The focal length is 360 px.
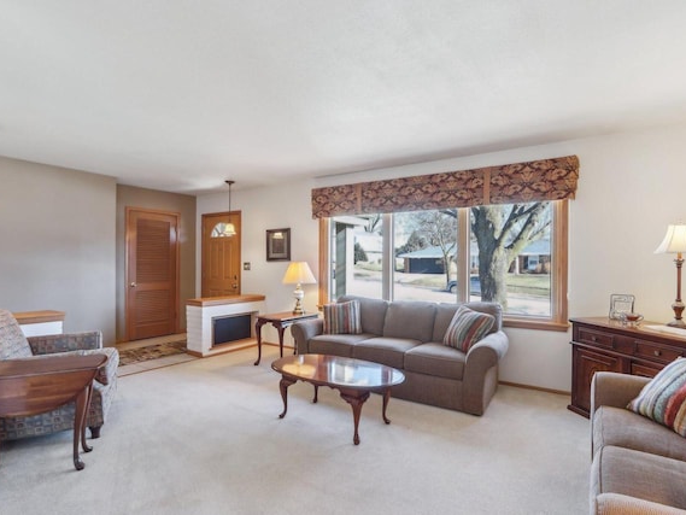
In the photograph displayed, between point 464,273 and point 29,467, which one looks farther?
point 464,273

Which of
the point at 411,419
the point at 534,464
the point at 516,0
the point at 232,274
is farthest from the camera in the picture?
the point at 232,274

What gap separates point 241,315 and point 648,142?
5324 mm

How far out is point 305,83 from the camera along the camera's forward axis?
7.97 feet

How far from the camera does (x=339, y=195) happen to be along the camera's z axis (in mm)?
4957

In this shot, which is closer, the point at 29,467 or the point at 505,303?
the point at 29,467

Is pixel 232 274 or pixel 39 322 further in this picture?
pixel 232 274

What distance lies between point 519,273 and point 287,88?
9.72 ft

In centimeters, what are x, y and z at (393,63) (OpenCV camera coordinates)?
(30, -116, 216)

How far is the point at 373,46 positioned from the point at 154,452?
114 inches

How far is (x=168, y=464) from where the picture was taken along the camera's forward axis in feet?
7.74

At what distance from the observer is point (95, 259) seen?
5204 millimetres

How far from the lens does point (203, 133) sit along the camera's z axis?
3.46 meters

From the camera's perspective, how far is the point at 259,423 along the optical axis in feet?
9.58

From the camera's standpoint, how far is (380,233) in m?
4.83

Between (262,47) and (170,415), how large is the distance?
2.89 m

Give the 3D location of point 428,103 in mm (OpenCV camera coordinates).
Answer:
(644, -1157, 2715)

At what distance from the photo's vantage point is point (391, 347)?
358 centimetres

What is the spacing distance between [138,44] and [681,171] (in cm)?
416

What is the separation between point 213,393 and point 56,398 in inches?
57.9

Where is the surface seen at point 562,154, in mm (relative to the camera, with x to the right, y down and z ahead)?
(2164, -1009, 3524)

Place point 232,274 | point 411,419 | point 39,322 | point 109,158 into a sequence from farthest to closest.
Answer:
point 232,274 > point 109,158 > point 39,322 > point 411,419

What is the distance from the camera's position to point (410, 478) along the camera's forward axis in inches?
85.7
